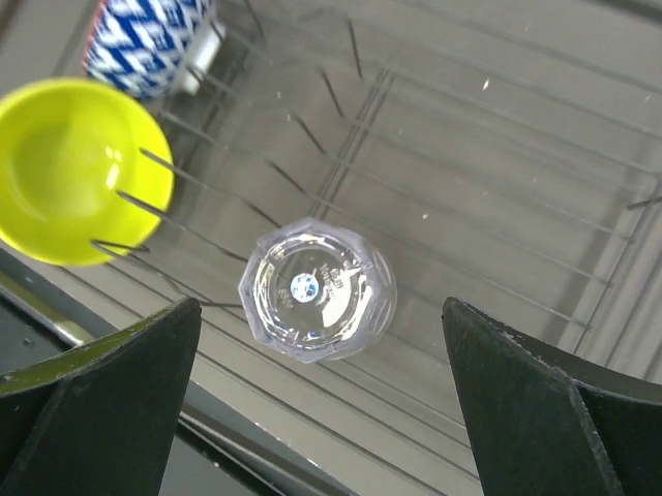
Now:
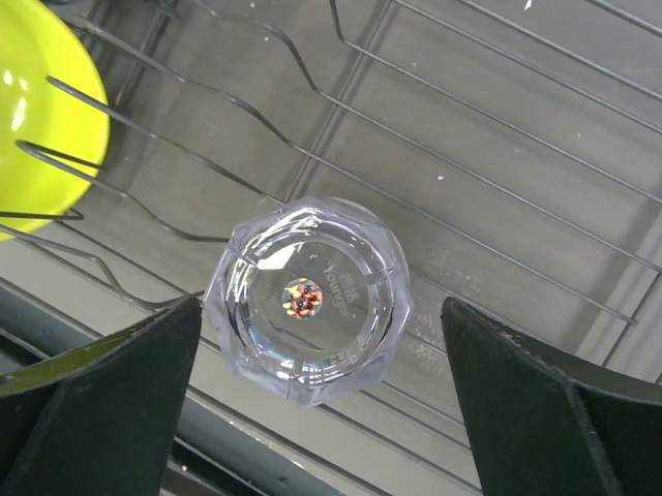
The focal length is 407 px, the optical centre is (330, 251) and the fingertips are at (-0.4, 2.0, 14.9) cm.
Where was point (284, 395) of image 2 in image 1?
[290, 355]
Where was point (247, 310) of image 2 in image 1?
[267, 296]
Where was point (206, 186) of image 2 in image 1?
[245, 222]
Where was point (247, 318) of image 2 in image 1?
[267, 302]
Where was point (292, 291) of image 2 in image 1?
[297, 283]
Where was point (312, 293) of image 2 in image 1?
[311, 284]
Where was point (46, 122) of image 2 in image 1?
[129, 180]
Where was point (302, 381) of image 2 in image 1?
[302, 347]
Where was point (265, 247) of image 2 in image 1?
[280, 252]
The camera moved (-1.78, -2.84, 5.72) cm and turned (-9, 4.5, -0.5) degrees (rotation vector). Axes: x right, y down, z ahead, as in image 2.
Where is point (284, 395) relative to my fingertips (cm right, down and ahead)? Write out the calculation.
Same point in image 1: (290, 355)
Lens distortion: small
Corrected for the turn = (290, 355) rotated by (9, -4.5, 0.5) degrees = (258, 289)
Disparity in y = 289 - 395 = -106 px
Pixels from centre = 289 - 251 = 38 px
Depth = (focal length * move down - pixels from centre * move ahead) / disparity = (407 * (-2.84) - 38 * 5.72) / (-106) = (-1155.88 - 217.36) / (-106) = -1373.24 / (-106) = 13.0 cm
Right of the camera = (x - centre x) * depth / focal length = (284 - 330) * 13.0 / 407 = -1.5 cm
Down from the camera = (y - centre y) * depth / focal length = (395 - 251) * 13.0 / 407 = 4.6 cm
Offset = (right, down, depth) - fingertips = (-1.5, 4.6, 13.0) - (-0.4, 2.0, 14.9) = (-1.1, 2.6, -1.9) cm
Between the fingers? maybe
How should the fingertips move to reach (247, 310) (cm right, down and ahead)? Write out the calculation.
Same point in image 1: (267, 296)
Lens distortion: small
Corrected for the turn = (267, 296) rotated by (9, -4.5, 0.5) degrees = (234, 231)
Disparity in y = 231 - 310 = -79 px
Pixels from centre = 231 - 251 = -20 px
Depth = (focal length * move down - pixels from centre * move ahead) / disparity = (407 * (-2.84) - (-20) * 5.72) / (-79) = (-1155.88 - (-114.4)) / (-79) = -1041.48 / (-79) = 13.2 cm
Right of the camera = (x - centre x) * depth / focal length = (247 - 330) * 13.2 / 407 = -2.7 cm
Down from the camera = (y - centre y) * depth / focal length = (310 - 251) * 13.2 / 407 = 1.9 cm
Offset = (right, down, depth) - fingertips = (-2.7, 1.9, 13.2) - (-0.4, 2.0, 14.9) = (-2.3, -0.1, -1.7) cm
Between the fingers? maybe
